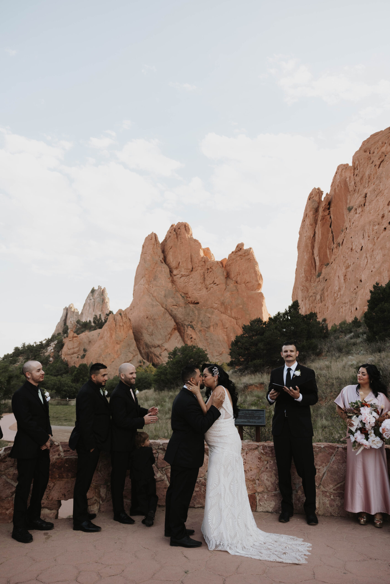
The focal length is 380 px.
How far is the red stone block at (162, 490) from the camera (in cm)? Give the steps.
Edges: (163, 480), (163, 505)
Physical size ≈ 34.0 cm
Size in pixels = 505 - 480 = 25 px
Distance from the camera = focal length * physical size / size in pixels = 380 * 34.0 / 25 = 516.8 cm
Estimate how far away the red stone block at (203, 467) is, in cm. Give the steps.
Edges: (205, 453), (202, 477)
Physical size ≈ 32.1 cm
Size in pixels = sqrt((205 - 202)^2 + (477 - 453)^2) = 24 px
Distance from the camera = focal length * physical size / size in pixels = 380 * 32.1 / 24 = 508.2 cm
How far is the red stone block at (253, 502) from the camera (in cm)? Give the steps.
Edges: (251, 493), (254, 511)
Physical size ≈ 23.2 cm
Size in pixels = sqrt((254 - 251)^2 + (511 - 493)^2) = 18 px
Distance from the camera = focal length * physical size / size in pixels = 380 * 23.2 / 18 = 489.8 cm
